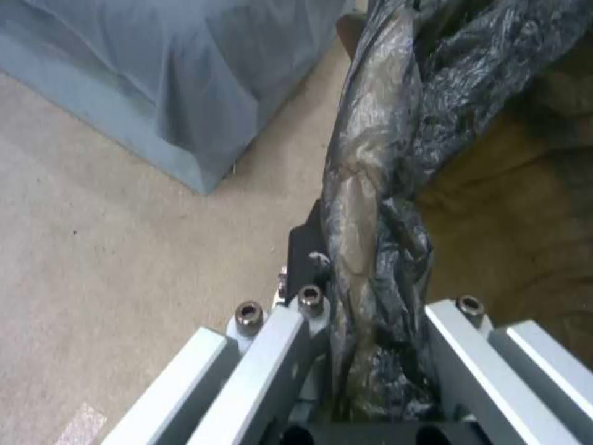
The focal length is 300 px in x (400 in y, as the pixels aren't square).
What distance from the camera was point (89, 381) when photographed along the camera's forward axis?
0.46m

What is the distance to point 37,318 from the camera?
1.666 feet

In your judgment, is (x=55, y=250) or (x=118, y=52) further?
(x=55, y=250)

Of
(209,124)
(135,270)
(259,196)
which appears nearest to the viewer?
(209,124)

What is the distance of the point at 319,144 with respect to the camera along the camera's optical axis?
0.71 m

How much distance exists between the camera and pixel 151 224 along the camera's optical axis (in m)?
0.60

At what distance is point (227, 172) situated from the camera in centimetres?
67.1

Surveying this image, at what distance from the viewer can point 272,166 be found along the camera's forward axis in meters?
0.68

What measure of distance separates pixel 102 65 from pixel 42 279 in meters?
0.31

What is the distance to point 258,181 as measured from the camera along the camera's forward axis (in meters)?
0.66

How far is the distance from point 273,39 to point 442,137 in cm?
50.1

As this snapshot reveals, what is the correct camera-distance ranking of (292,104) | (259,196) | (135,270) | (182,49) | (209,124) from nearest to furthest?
(182,49) < (209,124) < (135,270) < (259,196) < (292,104)

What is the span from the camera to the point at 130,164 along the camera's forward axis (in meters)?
0.68

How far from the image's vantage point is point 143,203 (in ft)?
2.06

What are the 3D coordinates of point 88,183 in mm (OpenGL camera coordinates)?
(-456, 76, -658)

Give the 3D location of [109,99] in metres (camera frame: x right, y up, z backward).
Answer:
(-0.382, 0.198, -0.613)

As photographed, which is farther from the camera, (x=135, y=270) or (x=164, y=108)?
(x=135, y=270)

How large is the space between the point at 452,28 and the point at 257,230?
0.50 metres

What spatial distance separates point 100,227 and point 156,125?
0.840 feet

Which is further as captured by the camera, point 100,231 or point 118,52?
point 100,231

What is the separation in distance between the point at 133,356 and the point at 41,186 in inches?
16.19

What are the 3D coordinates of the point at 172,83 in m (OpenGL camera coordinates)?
(-0.179, 0.157, -0.435)

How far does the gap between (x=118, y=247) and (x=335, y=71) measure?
0.64m
